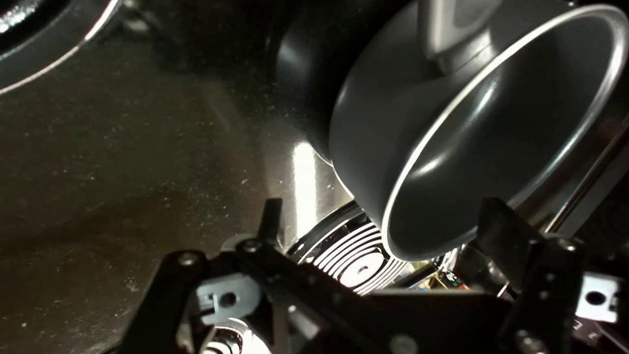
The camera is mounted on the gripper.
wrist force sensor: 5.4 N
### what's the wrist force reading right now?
The wrist force sensor reads 5.4 N.

### ok so pixel (328, 46) and pixel (41, 96), which one is further away from the camera in this shot
pixel (328, 46)

### please estimate depth for the saucepan at (374, 118)
(Unit: centimetres) Digits only.
19.2

### what depth is pixel (414, 36) at
(Unit: centimetres) Digits only.
18.8

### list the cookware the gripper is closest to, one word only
Pot

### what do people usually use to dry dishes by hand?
A dish towel

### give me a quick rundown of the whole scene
A dark cooking pot with a pale rim is tipped on its side above a dark, speckled stovetop. Coil burners show near the bottom, and the black gripper jaws reach in from the lower edge. A bright strip of light reflects off the surface in the middle.

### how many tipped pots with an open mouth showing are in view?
There is one tipped pot with its open mouth showing.

### For this image, determine the depth of pixel (216, 62). (Unit: centimetres) Digits only.
18.7

